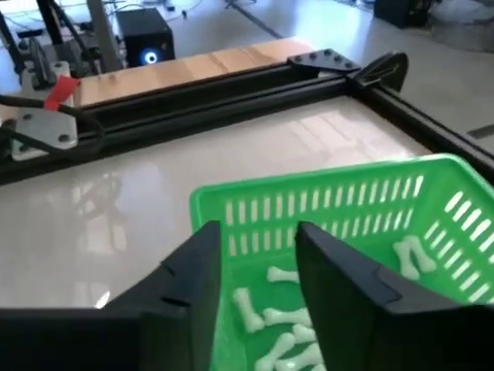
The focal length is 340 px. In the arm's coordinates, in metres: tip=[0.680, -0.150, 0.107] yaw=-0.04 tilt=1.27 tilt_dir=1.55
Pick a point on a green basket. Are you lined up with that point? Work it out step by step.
Green basket: pixel (443, 223)
Going straight down, the gripper lands at: (263, 362)
Offset right in the picture ~ 0.107 m
Offset up in the picture ~ 0.061 m
Picture right, in the arm's axes = (cos(yaw), sin(yaw)) = (cos(-0.04), sin(-0.04)) = (0.999, -0.040)
Picture up, in the arm's axes = (-sin(yaw), cos(yaw)) = (0.040, 0.999)
Move = offset right * picture right + offset up * picture up = 0.107 * (0.999, -0.040) + 0.061 * (0.040, 0.999) = (0.109, 0.057) m
New position = tip + move = (0.680, -0.150) + (0.109, 0.057) = (0.789, -0.093) m
Distance to move = sqrt(0.109**2 + 0.057**2) = 0.123 m
Lined up (within 0.02 m)? 0.123 >= 0.02, so no
